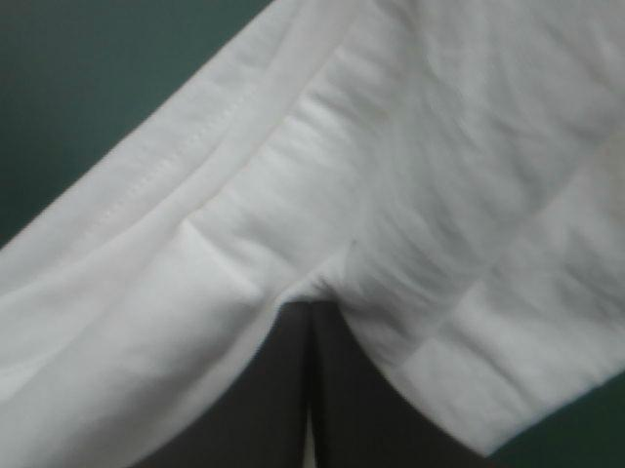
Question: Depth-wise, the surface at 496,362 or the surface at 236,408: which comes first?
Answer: surface at 236,408

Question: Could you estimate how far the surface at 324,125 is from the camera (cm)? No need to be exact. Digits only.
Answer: 12

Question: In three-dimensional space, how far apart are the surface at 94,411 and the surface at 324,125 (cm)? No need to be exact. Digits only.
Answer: 9

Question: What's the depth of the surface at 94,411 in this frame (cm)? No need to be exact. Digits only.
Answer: 11

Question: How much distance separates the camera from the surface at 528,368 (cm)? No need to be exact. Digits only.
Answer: 12

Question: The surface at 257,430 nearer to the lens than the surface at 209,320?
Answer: yes

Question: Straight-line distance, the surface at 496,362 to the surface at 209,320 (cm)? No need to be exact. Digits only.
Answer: 7

